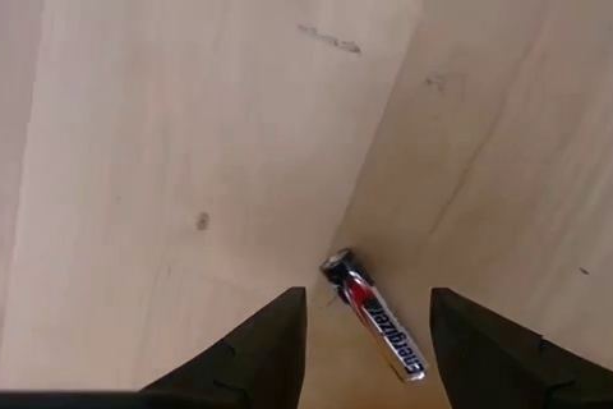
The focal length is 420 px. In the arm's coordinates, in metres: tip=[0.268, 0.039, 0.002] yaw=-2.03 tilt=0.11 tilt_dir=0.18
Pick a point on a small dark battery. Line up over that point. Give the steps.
Small dark battery: pixel (381, 335)
Where the gripper would land: (376, 294)
Error right in the image ≈ 0.001 m
Error up in the image ≈ -0.013 m
Image right, in the arm's axes = (cos(yaw), sin(yaw)) = (cos(-2.03), sin(-2.03)) = (-0.443, -0.896)
Image up, in the arm's axes = (-sin(yaw), cos(yaw)) = (0.896, -0.443)
Move = error right × image right + error up × image up = 0.001 × (-0.443, -0.896) + (-0.013) × (0.896, -0.443) = (-0.012, 0.005) m
New position = tip + move = (0.268, 0.039) + (-0.012, 0.005) = (0.256, 0.044) m
Length of the move = √((-0.012)² + 0.005²) = 0.013 m
Lined up before the move (within 0.02 m)? 0.013 < 0.02, so yes
